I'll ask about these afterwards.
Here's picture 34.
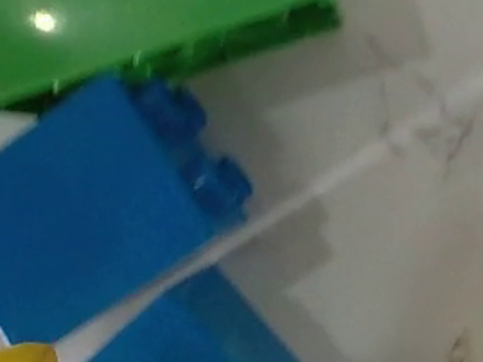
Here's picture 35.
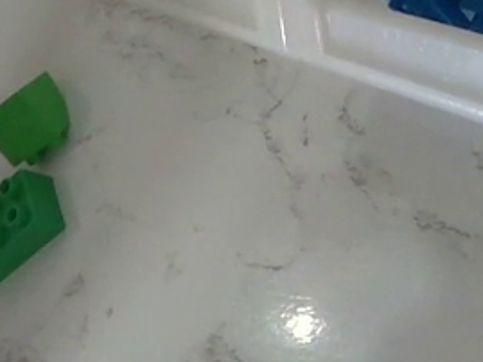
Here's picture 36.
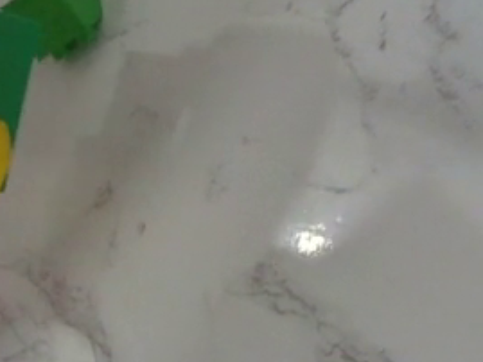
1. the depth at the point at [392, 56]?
22.4 cm
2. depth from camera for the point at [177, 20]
28.5 cm
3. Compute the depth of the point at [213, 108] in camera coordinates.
26.6 cm
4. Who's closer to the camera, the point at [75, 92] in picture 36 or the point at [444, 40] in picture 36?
the point at [444, 40] in picture 36
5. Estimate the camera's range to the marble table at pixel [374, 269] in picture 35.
24.7 cm
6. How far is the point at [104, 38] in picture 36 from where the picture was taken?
30.9 cm
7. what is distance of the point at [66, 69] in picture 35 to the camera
37.2 cm
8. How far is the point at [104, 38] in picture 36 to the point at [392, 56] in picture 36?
14.0 cm
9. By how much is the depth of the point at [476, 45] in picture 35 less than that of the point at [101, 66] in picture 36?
11.5 cm
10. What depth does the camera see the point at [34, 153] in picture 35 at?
35.2 cm
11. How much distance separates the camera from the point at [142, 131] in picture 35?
32.8 cm
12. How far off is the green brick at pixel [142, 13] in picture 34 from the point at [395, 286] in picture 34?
6.9 cm
